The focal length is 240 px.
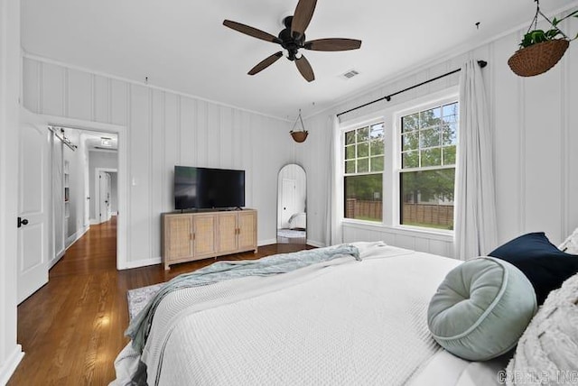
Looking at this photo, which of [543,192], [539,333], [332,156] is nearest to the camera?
[539,333]

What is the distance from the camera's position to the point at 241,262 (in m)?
1.65

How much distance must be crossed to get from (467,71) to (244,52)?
261 centimetres

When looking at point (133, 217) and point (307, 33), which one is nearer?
point (307, 33)

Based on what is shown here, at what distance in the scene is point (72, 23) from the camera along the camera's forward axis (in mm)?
2406

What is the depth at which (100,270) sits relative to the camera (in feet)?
11.5

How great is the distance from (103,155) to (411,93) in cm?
996

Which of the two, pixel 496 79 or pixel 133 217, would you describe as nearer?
pixel 496 79

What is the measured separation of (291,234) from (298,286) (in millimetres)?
4011

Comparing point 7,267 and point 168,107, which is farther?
point 168,107

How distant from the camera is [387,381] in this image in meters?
0.67

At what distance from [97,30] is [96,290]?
2888 mm

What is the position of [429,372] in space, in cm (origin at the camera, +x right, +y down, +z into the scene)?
(41, 52, 69)

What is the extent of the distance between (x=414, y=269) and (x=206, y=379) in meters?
1.45

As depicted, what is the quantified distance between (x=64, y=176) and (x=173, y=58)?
4.02 m

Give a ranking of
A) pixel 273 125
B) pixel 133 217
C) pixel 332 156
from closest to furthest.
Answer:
pixel 133 217
pixel 332 156
pixel 273 125

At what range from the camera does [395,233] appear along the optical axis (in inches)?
138

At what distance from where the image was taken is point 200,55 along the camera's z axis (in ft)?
9.65

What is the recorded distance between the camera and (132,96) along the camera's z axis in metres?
3.63

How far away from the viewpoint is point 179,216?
365cm

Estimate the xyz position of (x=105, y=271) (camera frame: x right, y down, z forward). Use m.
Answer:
(-2.69, 1.14, 3.47)

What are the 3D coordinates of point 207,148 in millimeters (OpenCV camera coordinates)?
(-1501, -821, 4355)

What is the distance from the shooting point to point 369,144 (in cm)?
402
